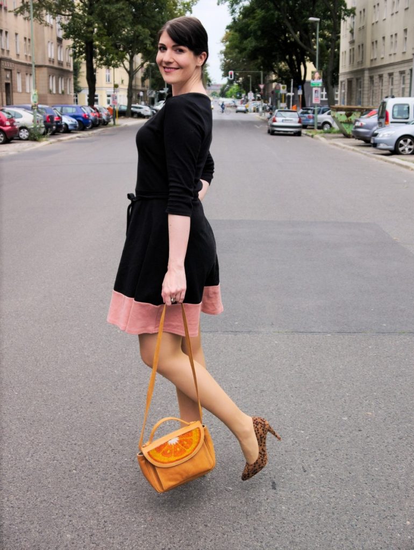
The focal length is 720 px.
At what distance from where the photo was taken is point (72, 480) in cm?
312

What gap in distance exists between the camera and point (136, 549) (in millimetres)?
2605

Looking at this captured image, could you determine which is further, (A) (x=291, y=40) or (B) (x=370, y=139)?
(A) (x=291, y=40)

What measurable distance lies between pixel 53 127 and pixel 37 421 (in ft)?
115

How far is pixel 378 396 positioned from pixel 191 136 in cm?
225

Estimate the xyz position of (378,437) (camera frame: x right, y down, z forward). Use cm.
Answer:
(86, 81, 360)

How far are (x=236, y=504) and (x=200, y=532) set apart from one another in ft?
0.85

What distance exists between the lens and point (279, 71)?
3024 inches

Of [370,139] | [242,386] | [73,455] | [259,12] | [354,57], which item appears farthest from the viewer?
[354,57]

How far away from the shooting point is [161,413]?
3832 millimetres

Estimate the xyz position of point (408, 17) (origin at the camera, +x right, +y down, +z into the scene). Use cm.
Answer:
(1384, -1769, 4950)

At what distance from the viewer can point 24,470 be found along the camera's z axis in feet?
10.5

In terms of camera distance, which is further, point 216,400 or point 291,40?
point 291,40

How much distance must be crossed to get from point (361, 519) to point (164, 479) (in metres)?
0.79

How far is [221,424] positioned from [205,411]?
18 cm

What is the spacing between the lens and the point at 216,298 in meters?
3.07

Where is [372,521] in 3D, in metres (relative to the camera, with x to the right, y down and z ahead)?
(0.65, 0.97, 2.81)

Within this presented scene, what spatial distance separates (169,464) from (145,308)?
0.61 m

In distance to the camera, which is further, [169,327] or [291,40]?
[291,40]

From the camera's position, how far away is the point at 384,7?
56344 millimetres

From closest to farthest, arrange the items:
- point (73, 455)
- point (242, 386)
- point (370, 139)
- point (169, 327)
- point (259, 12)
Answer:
1. point (169, 327)
2. point (73, 455)
3. point (242, 386)
4. point (370, 139)
5. point (259, 12)

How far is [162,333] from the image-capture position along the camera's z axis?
110 inches

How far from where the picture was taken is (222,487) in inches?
120
